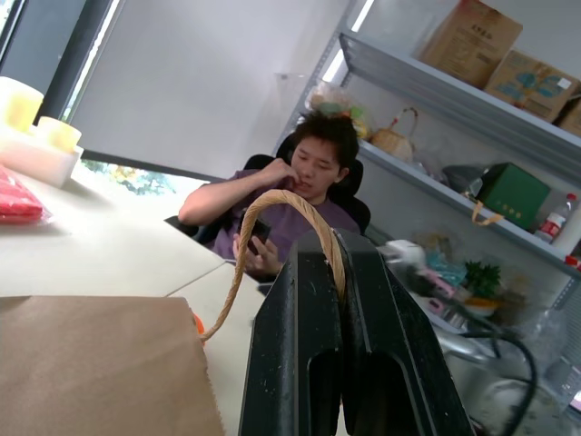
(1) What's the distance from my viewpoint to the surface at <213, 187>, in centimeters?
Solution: approx. 105.0cm
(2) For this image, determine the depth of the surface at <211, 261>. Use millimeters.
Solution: approx. 658mm
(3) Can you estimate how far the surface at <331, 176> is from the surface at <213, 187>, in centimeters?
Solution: approx. 35.1cm
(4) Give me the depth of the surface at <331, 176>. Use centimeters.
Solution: approx. 107.5cm
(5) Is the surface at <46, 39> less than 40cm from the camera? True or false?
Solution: false
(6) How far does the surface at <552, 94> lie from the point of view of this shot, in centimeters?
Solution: approx. 128.1cm
